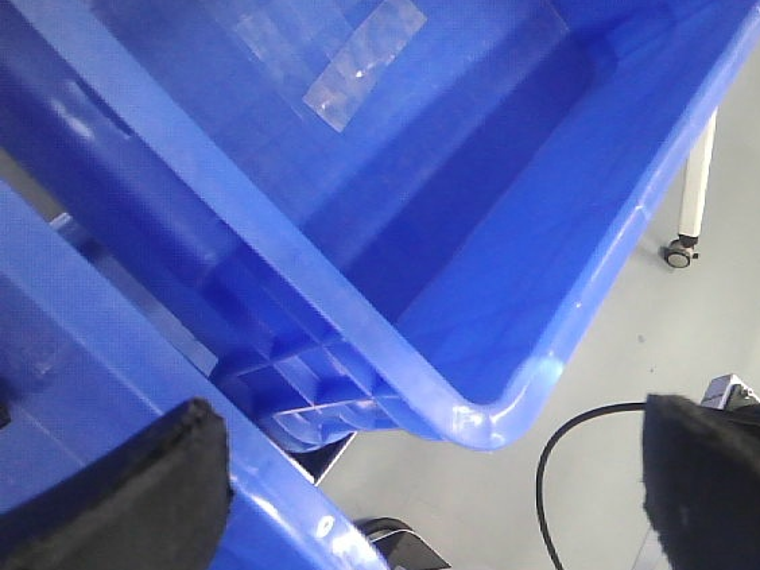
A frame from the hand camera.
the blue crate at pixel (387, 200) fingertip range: 31.8 centimetres
